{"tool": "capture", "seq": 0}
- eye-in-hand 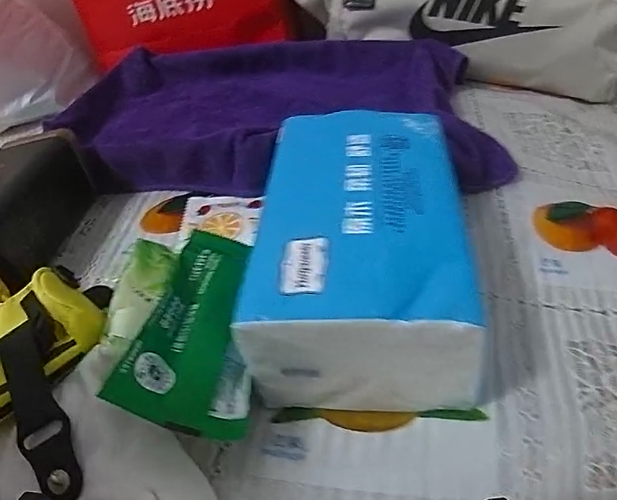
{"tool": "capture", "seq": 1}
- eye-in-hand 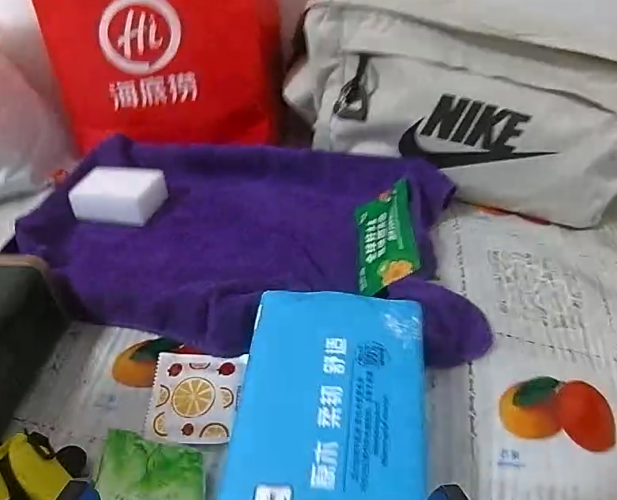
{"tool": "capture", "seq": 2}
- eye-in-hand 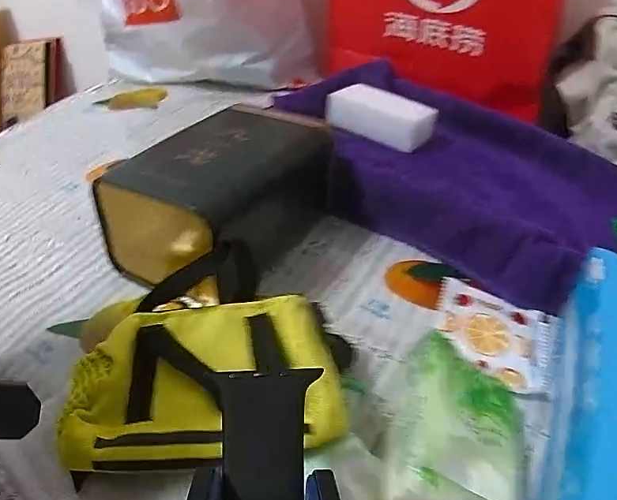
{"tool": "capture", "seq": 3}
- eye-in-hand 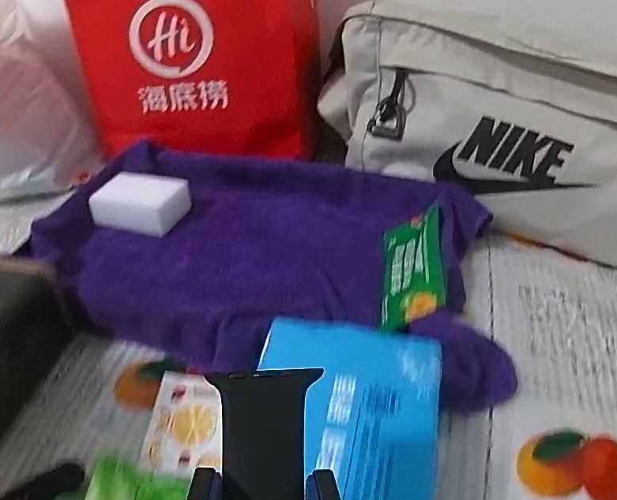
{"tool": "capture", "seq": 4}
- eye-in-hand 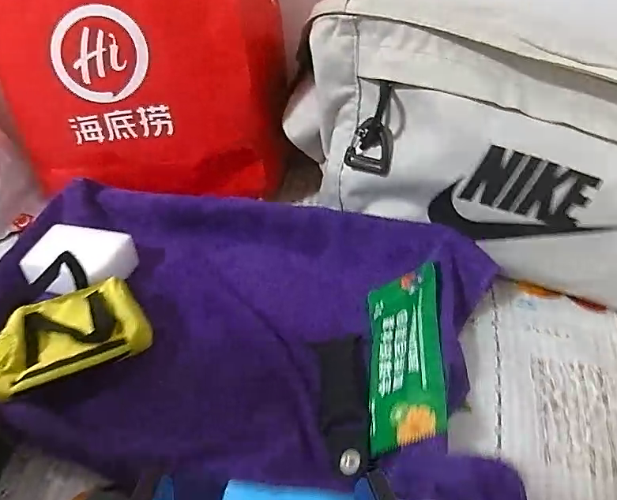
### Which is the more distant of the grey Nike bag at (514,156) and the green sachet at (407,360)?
I think the grey Nike bag.

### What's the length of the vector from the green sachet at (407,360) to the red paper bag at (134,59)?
28.4 cm

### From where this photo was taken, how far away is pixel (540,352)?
About 29.0 cm.

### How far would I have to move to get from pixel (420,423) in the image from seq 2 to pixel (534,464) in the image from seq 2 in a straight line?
The distance is about 7.7 cm.

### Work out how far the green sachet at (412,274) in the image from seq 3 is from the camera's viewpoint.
Around 32.3 cm.

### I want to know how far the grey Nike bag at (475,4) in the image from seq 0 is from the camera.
Looks like 39.0 cm.

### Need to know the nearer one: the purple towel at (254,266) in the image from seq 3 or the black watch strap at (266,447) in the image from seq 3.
Going with the black watch strap.

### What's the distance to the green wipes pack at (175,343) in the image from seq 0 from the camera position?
Roughly 18.9 cm from the viewpoint.

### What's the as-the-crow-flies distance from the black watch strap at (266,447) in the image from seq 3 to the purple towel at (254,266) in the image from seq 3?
My estimate is 25.7 cm.

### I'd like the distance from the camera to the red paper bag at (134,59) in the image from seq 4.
33.2 cm from the camera.

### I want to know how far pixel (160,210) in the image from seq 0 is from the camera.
32.1 cm from the camera.

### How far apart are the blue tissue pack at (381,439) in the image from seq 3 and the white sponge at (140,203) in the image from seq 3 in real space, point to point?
30.4 cm or so.

